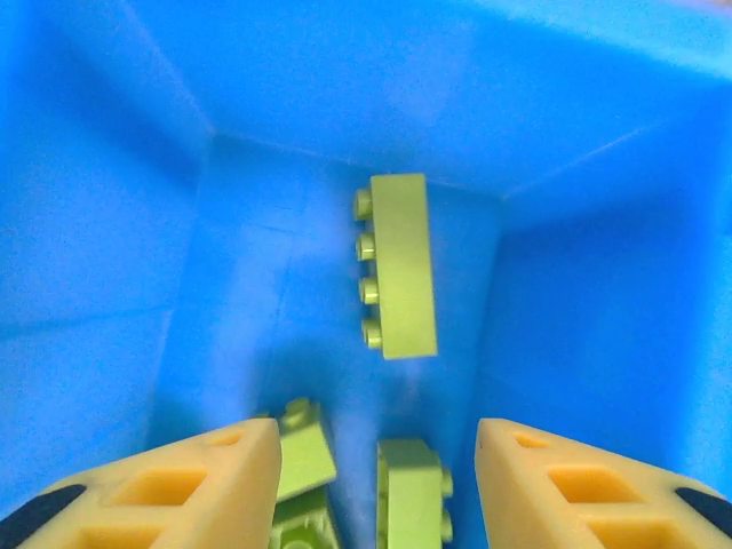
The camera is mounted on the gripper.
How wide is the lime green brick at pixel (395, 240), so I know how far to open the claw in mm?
Approx. 21 mm
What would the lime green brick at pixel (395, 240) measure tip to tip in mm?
Approx. 62 mm
